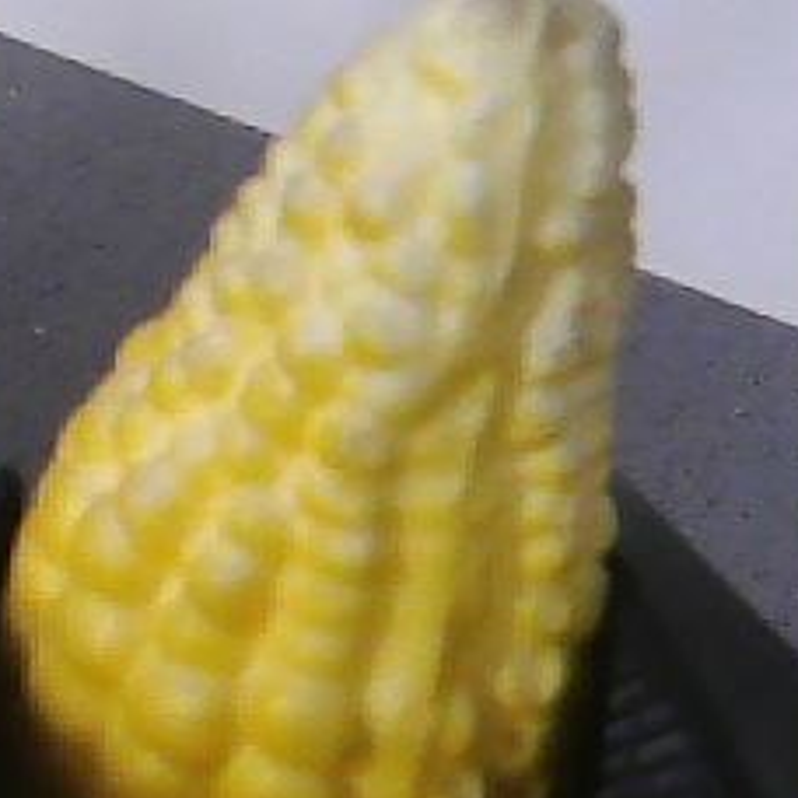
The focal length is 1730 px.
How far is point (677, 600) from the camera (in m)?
0.098
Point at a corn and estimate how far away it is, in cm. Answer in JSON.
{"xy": [306, 586], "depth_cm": 9.4}
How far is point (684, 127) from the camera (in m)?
0.674
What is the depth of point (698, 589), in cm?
10.0
